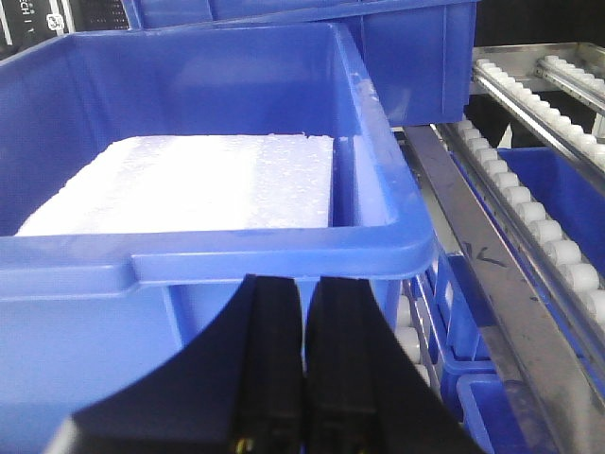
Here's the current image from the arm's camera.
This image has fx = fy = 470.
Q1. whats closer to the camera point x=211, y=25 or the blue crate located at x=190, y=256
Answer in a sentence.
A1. Between point x=211, y=25 and the blue crate located at x=190, y=256, the one that comes first in depth is the blue crate located at x=190, y=256.

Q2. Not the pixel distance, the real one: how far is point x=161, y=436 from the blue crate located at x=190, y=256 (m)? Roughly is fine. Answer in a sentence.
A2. The real-world distance between point x=161, y=436 and the blue crate located at x=190, y=256 is approximately 0.13 m.

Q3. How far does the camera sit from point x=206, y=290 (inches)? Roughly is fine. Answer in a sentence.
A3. Seen from the camera, point x=206, y=290 lies at a depth of 8 in.

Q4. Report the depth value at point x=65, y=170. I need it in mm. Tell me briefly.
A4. The camera sees point x=65, y=170 at a depth of 504 mm.

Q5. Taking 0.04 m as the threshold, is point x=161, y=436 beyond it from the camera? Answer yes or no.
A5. yes

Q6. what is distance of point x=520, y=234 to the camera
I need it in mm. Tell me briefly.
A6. Point x=520, y=234 has a depth from the camera of 503 mm.

